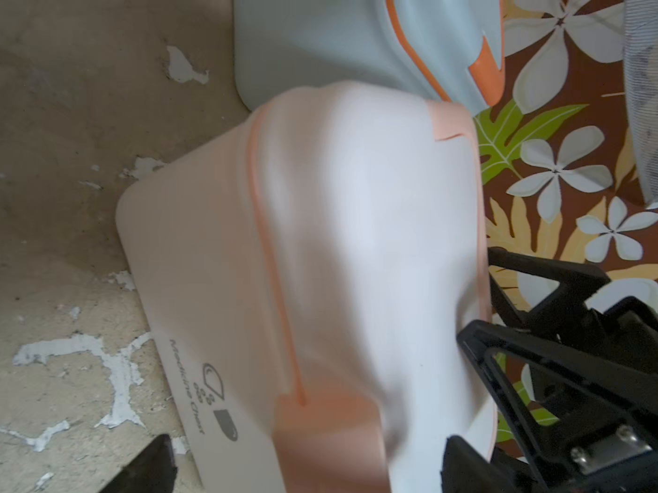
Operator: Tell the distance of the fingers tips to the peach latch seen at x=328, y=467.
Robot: Roughly 7 millimetres.
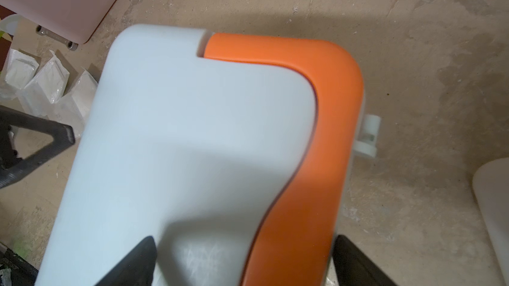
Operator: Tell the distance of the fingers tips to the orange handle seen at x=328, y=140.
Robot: Roughly 60 millimetres.
